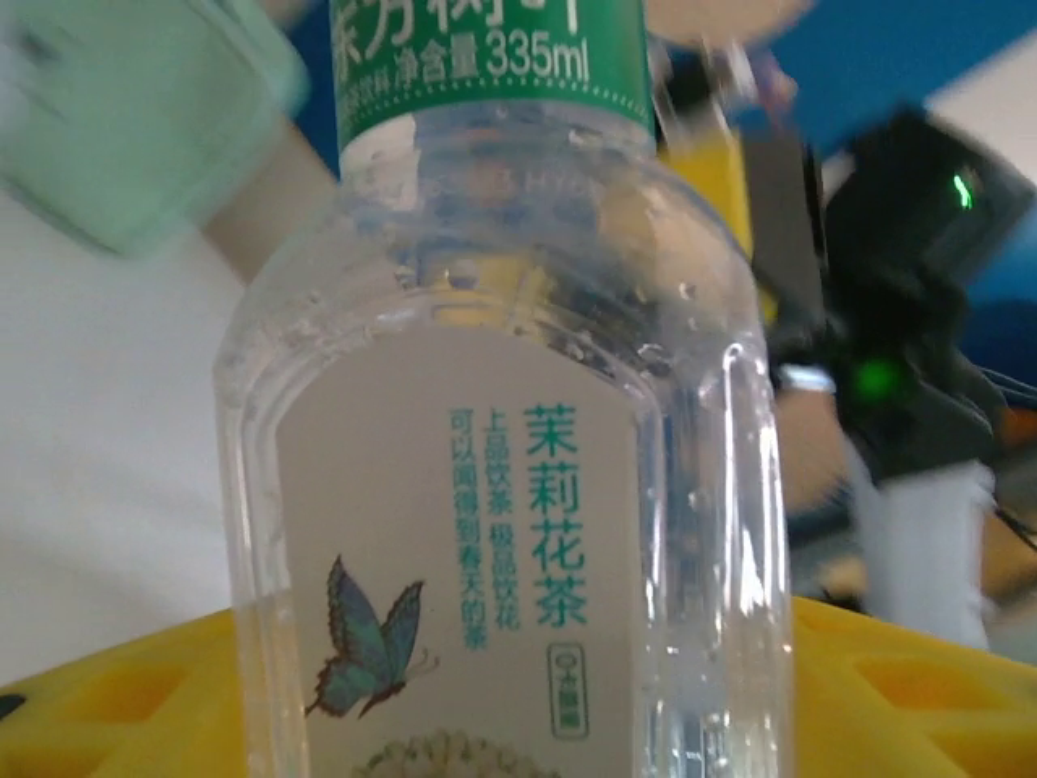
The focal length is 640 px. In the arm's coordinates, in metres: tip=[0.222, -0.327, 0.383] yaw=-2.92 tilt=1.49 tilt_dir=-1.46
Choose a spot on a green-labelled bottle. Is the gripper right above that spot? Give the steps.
Green-labelled bottle: at (503, 406)
Where the gripper would land: below the picture
Error right in the picture ~ -0.040 m
Error up in the picture ~ -0.014 m, ignoring height (the point only appears above the landing spot because of the viewpoint)
Picture right, in the arm's axes = (cos(yaw), sin(yaw)) = (cos(-2.92), sin(-2.92)) = (-0.976, -0.220)
Picture up, in the arm's axes = (-sin(yaw), cos(yaw)) = (0.220, -0.976)
Move = error right * picture right + error up * picture up = -0.040 * (-0.976, -0.220) + (-0.014) * (0.220, -0.976) = (0.036, 0.022) m
Goal = tip + move = (0.222, -0.327) + (0.036, 0.022) = (0.258, -0.305) m
Length of the move = sqrt(0.036**2 + 0.022**2) = 0.042 m
Lined up (within 0.02 m)? 0.042 >= 0.02, so no
